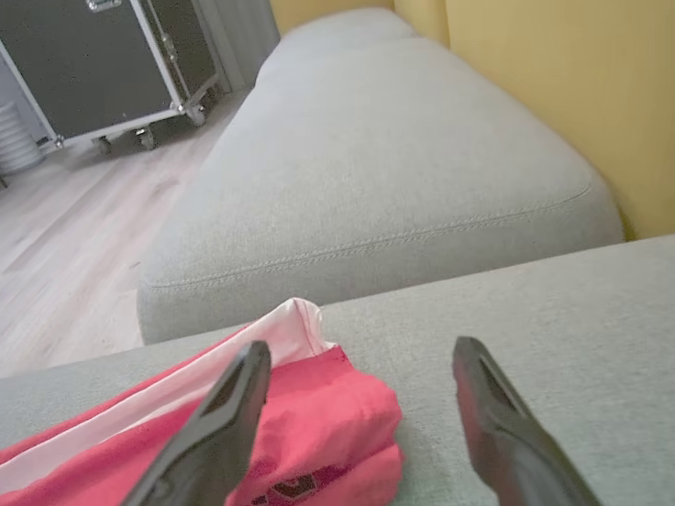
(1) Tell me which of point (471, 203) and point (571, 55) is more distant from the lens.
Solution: point (571, 55)
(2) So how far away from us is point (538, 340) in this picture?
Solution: 24.6 cm
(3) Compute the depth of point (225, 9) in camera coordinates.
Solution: 319.3 cm
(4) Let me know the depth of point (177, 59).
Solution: 247.4 cm
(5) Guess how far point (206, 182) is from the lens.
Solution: 68.6 cm
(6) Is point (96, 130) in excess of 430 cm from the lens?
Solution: nope
